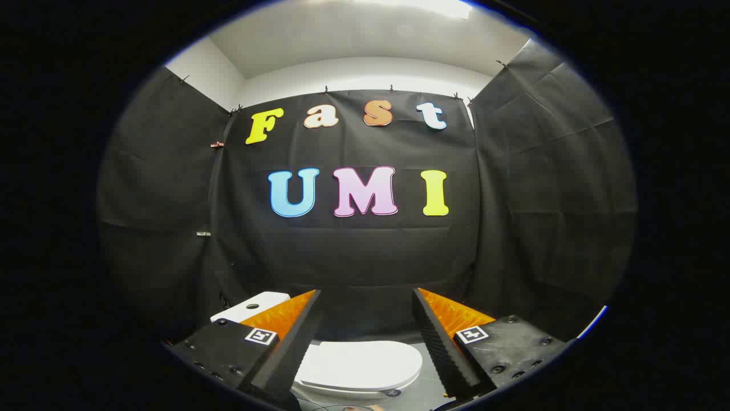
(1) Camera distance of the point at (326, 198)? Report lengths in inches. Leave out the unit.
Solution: 41.3
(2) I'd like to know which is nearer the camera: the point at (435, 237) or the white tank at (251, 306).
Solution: white tank at (251, 306)
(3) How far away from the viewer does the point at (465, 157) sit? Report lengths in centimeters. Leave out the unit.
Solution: 115.7
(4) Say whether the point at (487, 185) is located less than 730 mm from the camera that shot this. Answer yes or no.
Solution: No
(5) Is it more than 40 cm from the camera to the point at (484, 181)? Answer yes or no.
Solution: Yes
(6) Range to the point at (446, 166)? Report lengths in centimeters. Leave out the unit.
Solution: 113.3
